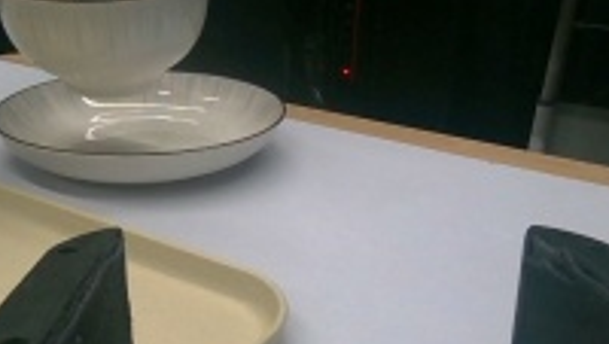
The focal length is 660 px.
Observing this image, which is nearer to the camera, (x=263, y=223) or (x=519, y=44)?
(x=263, y=223)

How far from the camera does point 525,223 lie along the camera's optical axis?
359 mm

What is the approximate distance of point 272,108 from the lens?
0.432 metres

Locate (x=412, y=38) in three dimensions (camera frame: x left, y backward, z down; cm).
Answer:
(-27.5, -176.0, -34.1)

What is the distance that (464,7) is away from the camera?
5.568 feet

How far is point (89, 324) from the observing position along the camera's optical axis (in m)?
0.078

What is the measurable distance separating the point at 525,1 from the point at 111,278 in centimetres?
169.2

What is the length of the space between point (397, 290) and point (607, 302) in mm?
212

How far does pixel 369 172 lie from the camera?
418mm

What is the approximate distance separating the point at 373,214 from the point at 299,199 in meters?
0.042

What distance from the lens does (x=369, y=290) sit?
0.287 meters

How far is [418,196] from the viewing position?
384mm

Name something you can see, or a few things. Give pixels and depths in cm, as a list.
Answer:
- bowl (108, 16): 33.8 cm

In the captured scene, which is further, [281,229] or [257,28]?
[257,28]

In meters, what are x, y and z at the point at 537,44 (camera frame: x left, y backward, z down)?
(-0.558, -1.662, -0.304)

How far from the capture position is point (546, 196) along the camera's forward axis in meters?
0.393

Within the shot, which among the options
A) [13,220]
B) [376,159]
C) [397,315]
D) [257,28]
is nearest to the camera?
[397,315]

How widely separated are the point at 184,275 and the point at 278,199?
0.342 ft
